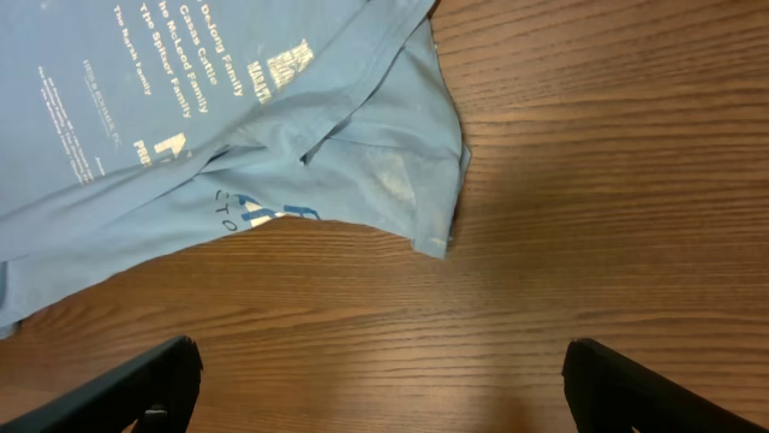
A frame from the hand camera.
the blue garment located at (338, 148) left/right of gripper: Left.
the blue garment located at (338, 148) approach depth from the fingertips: 25.9 cm.
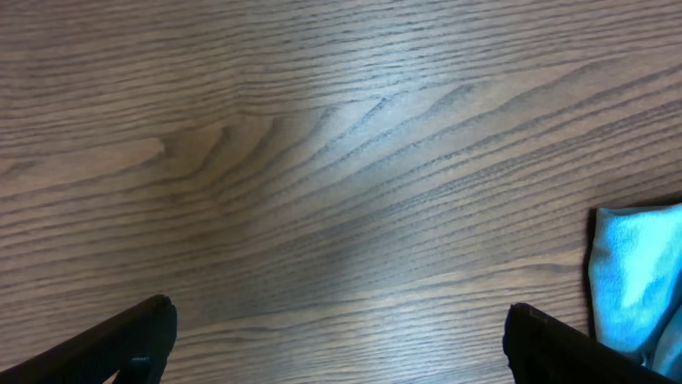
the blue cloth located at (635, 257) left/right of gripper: Right.
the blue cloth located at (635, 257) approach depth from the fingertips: 10.8 cm.
